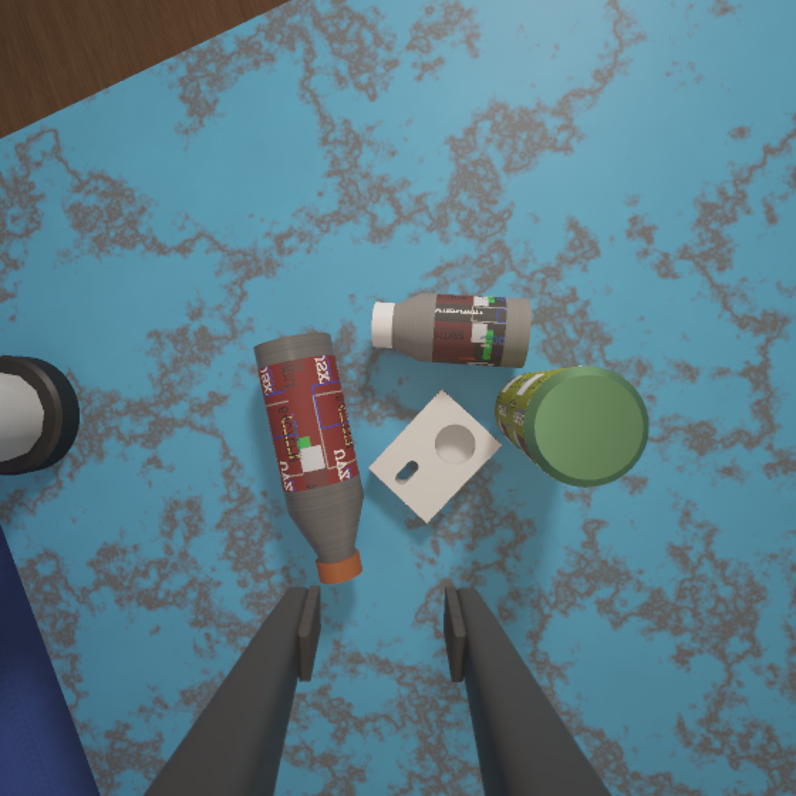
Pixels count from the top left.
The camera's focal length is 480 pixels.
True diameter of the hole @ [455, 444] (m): 0.03
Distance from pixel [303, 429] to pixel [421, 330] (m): 0.10
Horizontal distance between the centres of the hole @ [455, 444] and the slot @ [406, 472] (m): 0.04
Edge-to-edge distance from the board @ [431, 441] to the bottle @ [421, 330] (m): 0.02
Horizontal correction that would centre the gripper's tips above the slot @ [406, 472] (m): 0.02
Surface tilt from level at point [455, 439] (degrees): 0
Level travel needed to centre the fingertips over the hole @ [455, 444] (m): 0.02
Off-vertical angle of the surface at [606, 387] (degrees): 89
